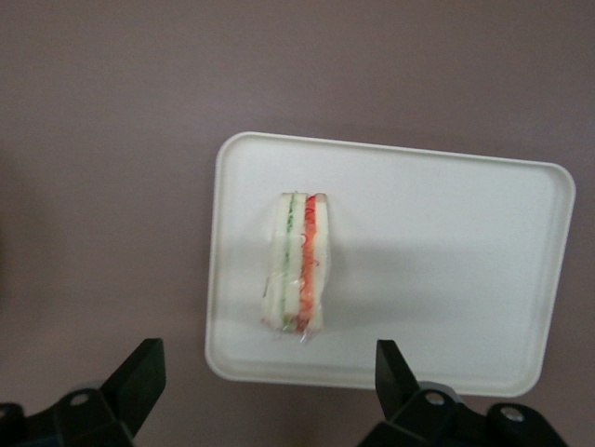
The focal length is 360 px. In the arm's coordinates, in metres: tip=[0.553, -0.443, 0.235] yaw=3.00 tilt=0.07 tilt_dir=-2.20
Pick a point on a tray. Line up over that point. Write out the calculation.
Tray: at (446, 251)
Spot straight below the gripper: (279, 270)
Gap right in the picture ≈ 0.182 m
Gap up in the picture ≈ 0.000 m
Picture right, in the arm's axes = (cos(yaw), sin(yaw)) = (cos(3.00), sin(3.00)) = (-0.990, 0.141)
Picture up, in the arm's axes = (-sin(yaw), cos(yaw)) = (-0.141, -0.990)
Move = gap right × picture right + gap up × picture up = 0.182 × (-0.990, 0.141) + 0.000 × (-0.141, -0.990) = (-0.180, 0.026) m
Goal = tip + move = (0.553, -0.443) + (-0.180, 0.026) = (0.373, -0.417) m
Distance to move = √((-0.180)² + 0.026²) = 0.182 m
Already lined up (within 0.02 m)? 0.182 ≥ 0.02, so no
